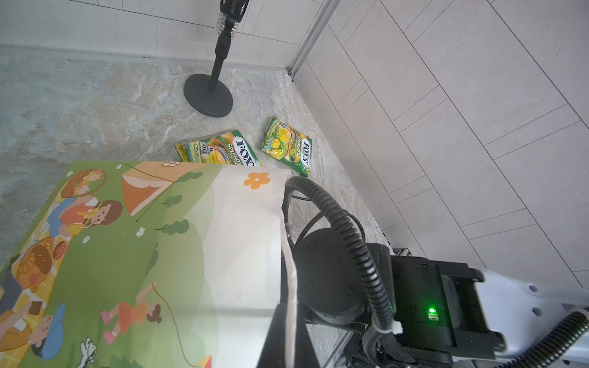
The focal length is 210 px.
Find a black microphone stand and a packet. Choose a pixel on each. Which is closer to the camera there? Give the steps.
Black microphone stand: pixel (207, 95), depth ≈ 48.7 cm
Packet: pixel (287, 144), depth ≈ 56.3 cm
Comparison: 48.7 < 56.3
Closer: black microphone stand
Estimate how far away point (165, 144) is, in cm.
39.7
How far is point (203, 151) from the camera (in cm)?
40.4
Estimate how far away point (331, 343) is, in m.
0.416
